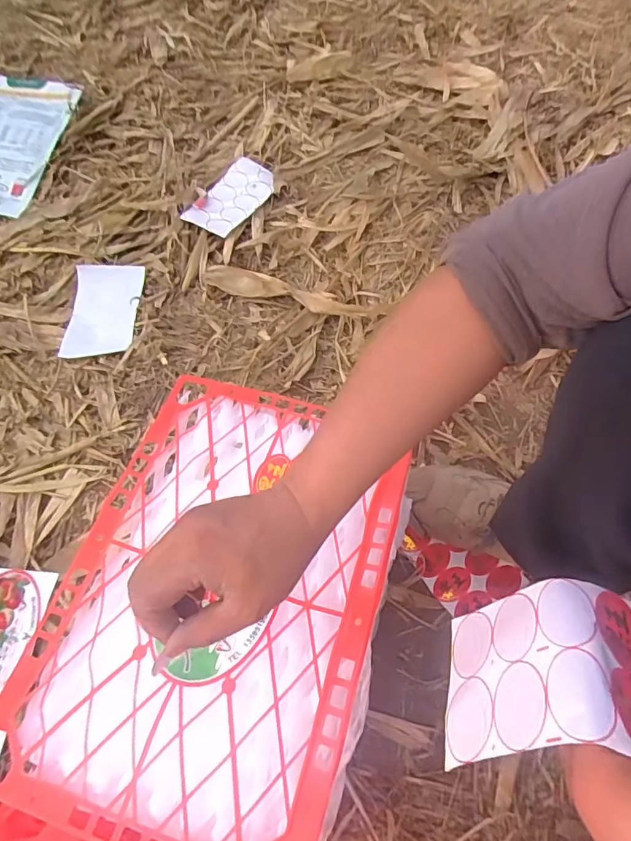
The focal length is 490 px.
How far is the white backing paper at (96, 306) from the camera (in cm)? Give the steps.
Edges: (112, 265), (93, 356)
Real size: about 16.2 cm
Apparent size = sqrt((112 - 93)^2 + (356 - 265)^2) = 93 px
Depth = focal length * real size / apparent size = 490 * 16.2 / 93 = 85.4 cm
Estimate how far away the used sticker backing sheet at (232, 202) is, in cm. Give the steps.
Edges: (201, 228), (264, 167)
Real size: about 17.0 cm
Apparent size = sqrt((264 - 201)^2 + (228 - 167)^2) = 88 px
Depth = focal length * real size / apparent size = 490 * 17.0 / 88 = 94.7 cm
